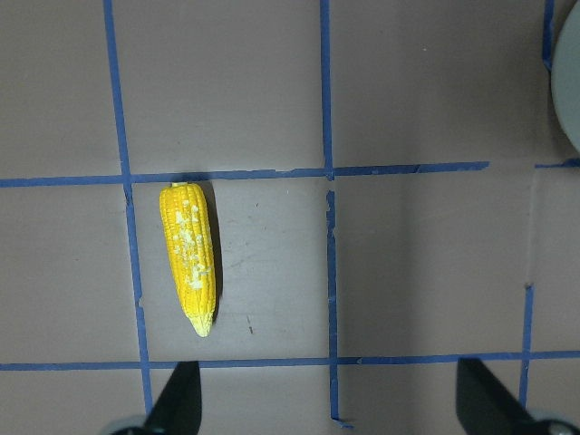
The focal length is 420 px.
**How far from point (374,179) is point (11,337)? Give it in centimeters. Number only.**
49.3

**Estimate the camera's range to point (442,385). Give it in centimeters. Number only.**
52.9

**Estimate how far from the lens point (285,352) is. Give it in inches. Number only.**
20.7

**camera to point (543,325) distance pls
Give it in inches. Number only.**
20.2

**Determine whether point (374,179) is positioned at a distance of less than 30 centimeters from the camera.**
no

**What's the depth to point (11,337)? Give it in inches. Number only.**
20.8

